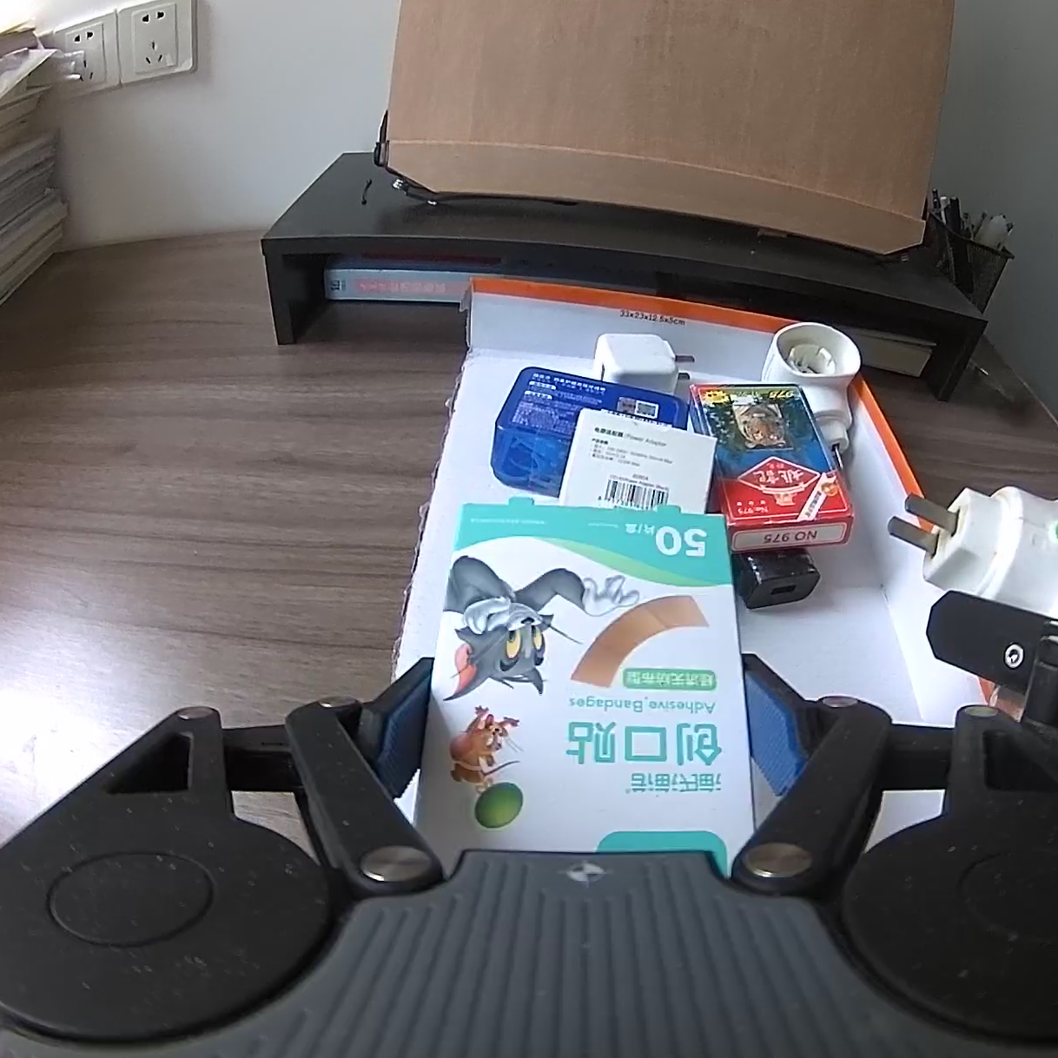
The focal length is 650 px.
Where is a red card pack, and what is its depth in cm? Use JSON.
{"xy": [776, 477], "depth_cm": 28.0}
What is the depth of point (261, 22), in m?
0.378
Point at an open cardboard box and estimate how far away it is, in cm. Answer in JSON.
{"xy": [880, 425], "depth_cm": 32.2}
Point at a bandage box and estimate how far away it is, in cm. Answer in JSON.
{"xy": [593, 659], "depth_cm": 13.7}
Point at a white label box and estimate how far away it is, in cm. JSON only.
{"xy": [645, 468], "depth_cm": 26.4}
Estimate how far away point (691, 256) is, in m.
0.368
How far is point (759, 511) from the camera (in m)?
0.268
